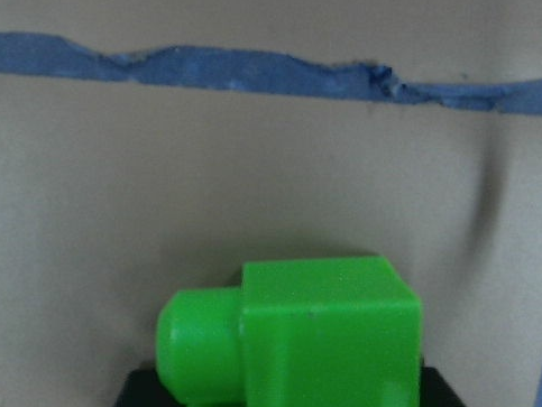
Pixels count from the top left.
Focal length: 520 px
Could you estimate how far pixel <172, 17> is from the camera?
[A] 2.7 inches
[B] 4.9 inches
B
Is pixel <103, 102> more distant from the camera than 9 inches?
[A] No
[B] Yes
A
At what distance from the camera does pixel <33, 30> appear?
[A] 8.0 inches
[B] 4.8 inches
B
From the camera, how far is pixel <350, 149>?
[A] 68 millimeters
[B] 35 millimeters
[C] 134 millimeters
C
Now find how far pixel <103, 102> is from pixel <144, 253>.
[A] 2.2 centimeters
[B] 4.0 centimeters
B
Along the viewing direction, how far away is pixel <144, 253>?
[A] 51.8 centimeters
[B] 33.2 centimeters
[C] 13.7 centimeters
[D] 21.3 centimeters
C
